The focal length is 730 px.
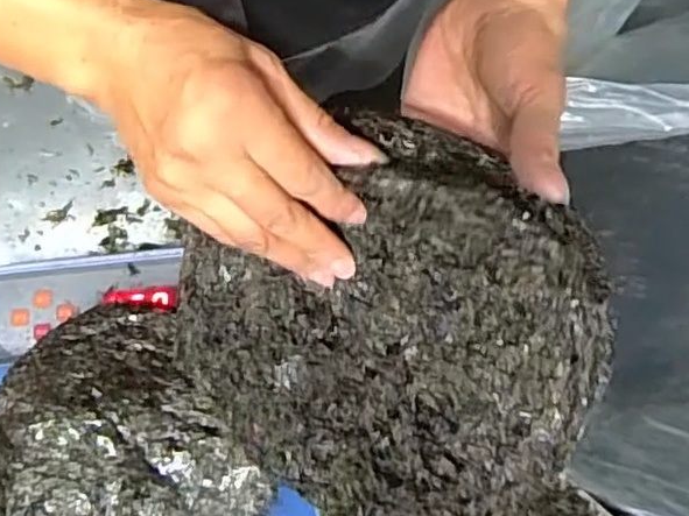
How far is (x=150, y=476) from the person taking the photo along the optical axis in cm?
49.2

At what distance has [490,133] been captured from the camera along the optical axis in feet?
1.327

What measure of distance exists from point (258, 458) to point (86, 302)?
30.1 centimetres

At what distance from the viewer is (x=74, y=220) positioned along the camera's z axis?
27.45 inches

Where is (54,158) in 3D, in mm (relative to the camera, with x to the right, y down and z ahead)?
(-300, -102, 702)

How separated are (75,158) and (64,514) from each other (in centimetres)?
37.0

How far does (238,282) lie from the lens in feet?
1.239

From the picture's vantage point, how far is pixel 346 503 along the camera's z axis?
38.3cm

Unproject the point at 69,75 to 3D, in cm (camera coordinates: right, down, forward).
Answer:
(-12.9, -8.5, 31.7)

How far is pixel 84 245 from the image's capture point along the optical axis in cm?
69.6

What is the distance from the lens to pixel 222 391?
0.397m

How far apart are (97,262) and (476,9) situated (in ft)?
1.384

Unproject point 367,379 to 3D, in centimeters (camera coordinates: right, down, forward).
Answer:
(0.8, 5.9, 36.7)

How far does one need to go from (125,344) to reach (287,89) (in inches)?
11.01

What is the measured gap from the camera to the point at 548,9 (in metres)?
0.374

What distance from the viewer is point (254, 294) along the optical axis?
0.378m
